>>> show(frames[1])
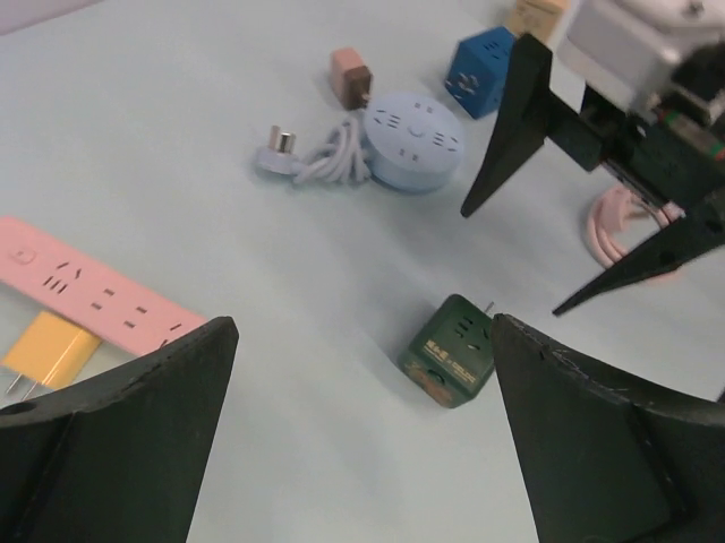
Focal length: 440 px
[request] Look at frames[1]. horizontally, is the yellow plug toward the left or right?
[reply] left
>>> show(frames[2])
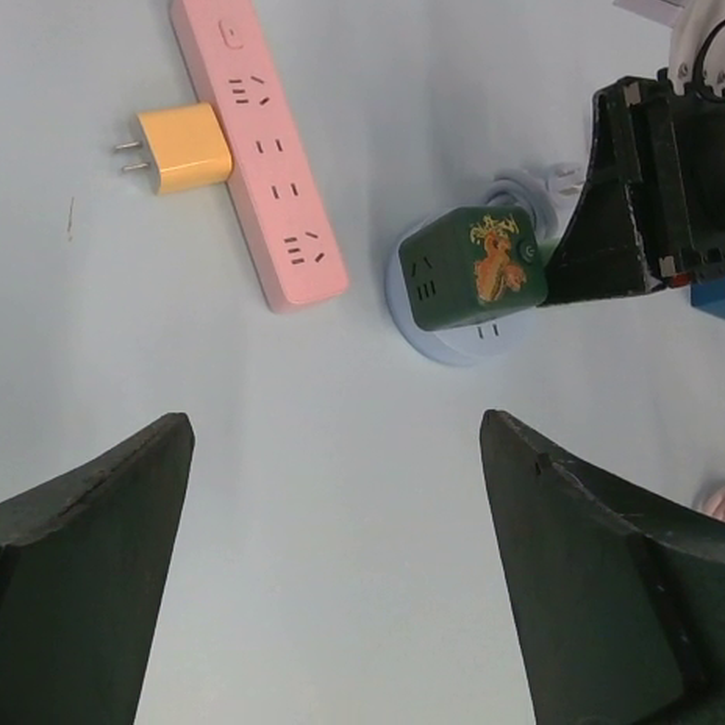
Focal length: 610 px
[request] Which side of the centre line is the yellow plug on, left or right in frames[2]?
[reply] left
